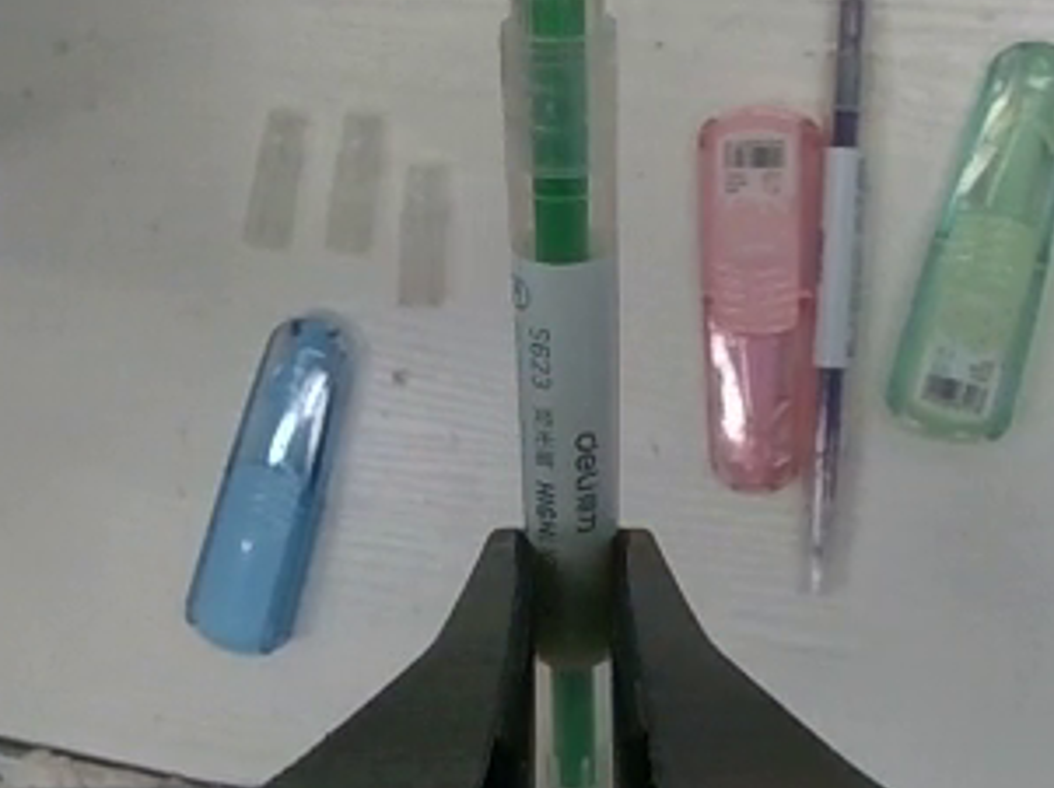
Query: Measuring sideways from the pink case at (761, 155), which edge of the frame, right or left, could a ruler reach in the shortest distance?
Result: Right.
Query: For a narrow frame that holds only half the photo, left or right, which half should go in so the pink case at (761, 155) is included?
Result: Right.
